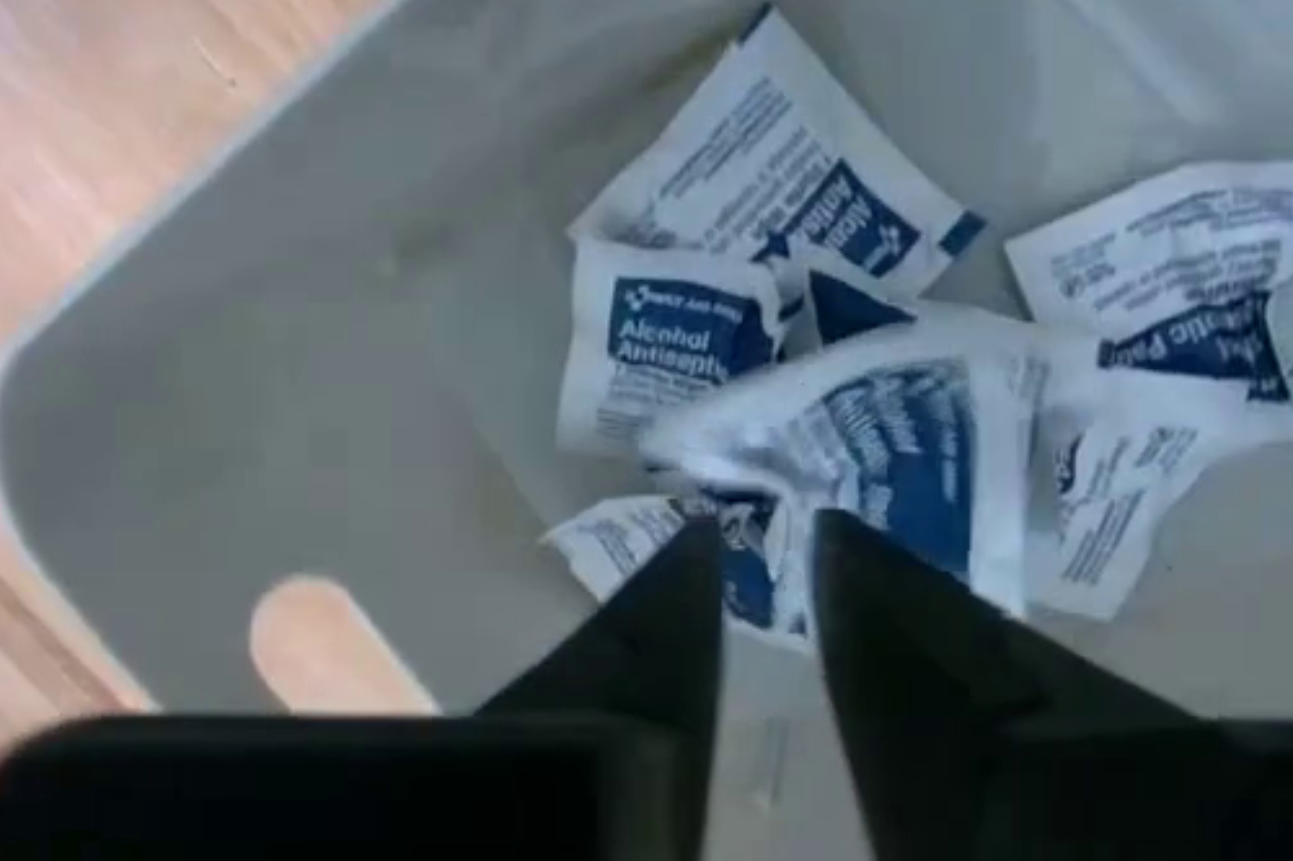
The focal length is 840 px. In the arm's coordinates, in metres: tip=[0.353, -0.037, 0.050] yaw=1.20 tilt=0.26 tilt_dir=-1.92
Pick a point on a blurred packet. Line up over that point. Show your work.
Blurred packet: at (890, 422)
Where the gripper would land: (793, 459)
Error right in the image ≈ 0.015 m
Error up in the image ≈ 0.008 m
Image right, in the arm's axes = (cos(yaw), sin(yaw)) = (cos(1.20), sin(1.20)) = (0.362, 0.932)
Image up, in the arm's axes = (-sin(yaw), cos(yaw)) = (-0.932, 0.362)
Move = error right * image right + error up * image up = 0.015 * (0.362, 0.932) + 0.008 * (-0.932, 0.362) = (-0.002, 0.017) m
New position = tip + move = (0.353, -0.037) + (-0.002, 0.017) = (0.351, -0.020) m
Distance to move = sqrt((-0.002)^2 + 0.017^2) = 0.017 m
Lined up before moving (within 0.02 m)? 0.017 < 0.02, so yes
